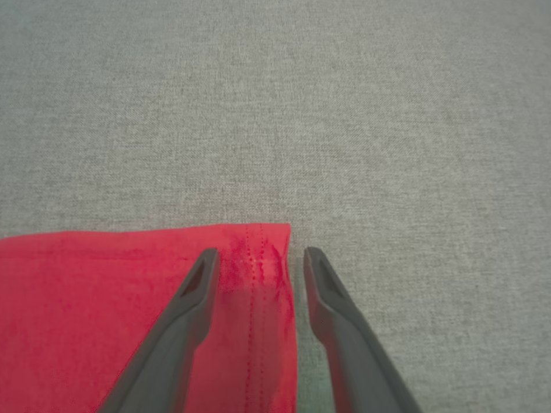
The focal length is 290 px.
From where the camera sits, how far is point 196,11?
0.573ft

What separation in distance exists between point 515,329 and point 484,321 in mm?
14

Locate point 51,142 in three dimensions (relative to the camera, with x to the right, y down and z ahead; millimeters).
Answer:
(-103, -30, 126)

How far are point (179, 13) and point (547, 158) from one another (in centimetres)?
21.5

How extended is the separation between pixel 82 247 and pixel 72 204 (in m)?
0.02

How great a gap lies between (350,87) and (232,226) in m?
0.10

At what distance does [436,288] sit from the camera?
117mm

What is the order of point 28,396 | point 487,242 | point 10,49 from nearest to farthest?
point 28,396, point 487,242, point 10,49

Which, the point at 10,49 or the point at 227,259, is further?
the point at 10,49

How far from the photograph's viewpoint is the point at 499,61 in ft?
0.58

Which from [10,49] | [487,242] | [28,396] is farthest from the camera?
[10,49]

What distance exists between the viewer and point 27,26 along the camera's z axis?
0.524 feet

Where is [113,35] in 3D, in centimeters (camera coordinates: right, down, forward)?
(-9.0, -9.5, 15.9)

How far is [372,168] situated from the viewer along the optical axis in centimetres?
13.6

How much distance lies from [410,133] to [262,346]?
121 mm

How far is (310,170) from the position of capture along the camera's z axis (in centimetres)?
13.2

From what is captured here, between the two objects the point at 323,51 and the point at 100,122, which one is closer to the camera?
the point at 100,122

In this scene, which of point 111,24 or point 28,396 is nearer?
point 28,396

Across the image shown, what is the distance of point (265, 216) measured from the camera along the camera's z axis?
0.396ft

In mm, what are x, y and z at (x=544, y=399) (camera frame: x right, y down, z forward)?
(104, 74, 106)

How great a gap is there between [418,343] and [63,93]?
195 millimetres

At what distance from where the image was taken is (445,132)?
0.15 metres

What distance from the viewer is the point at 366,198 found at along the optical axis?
0.13 meters
